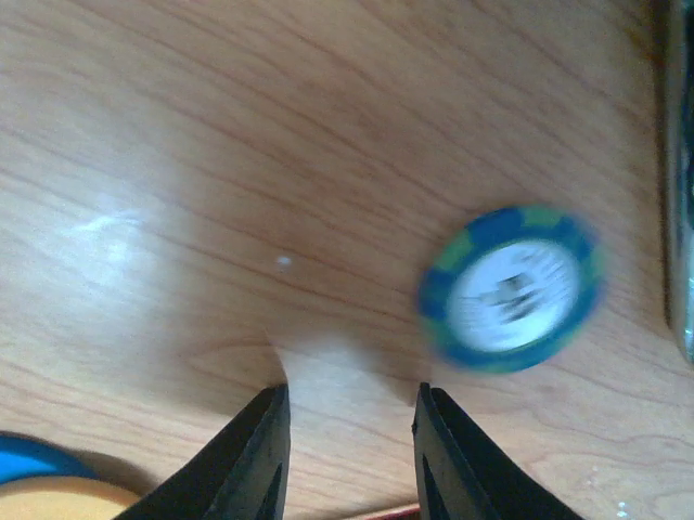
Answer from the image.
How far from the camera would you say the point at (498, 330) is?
9.4 centimeters

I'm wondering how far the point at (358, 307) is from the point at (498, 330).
3.2 centimeters

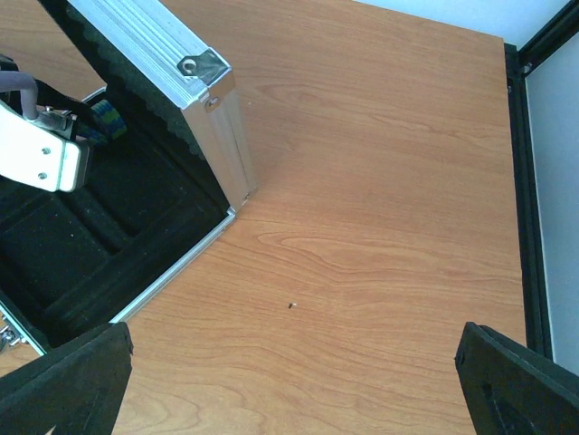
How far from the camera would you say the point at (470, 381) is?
8.8 centimeters

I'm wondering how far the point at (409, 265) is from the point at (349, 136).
17.3 centimeters

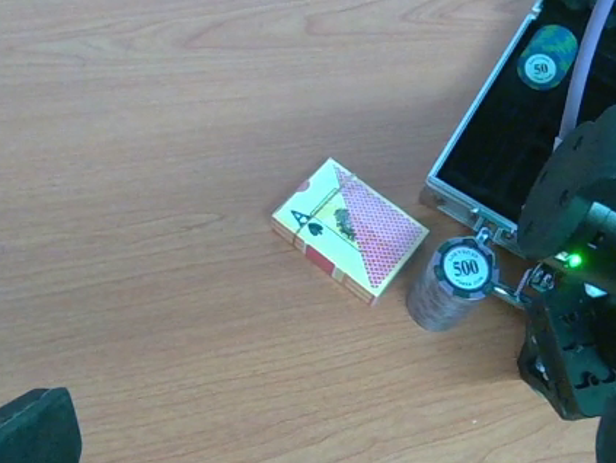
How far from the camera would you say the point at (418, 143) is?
45.1 centimeters

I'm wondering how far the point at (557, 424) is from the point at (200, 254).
26.2 centimeters

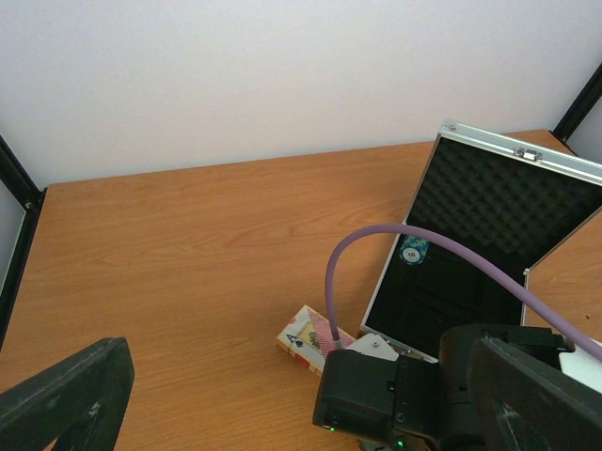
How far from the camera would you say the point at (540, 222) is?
48.1 centimeters

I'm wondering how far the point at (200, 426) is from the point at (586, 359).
39.4 centimeters

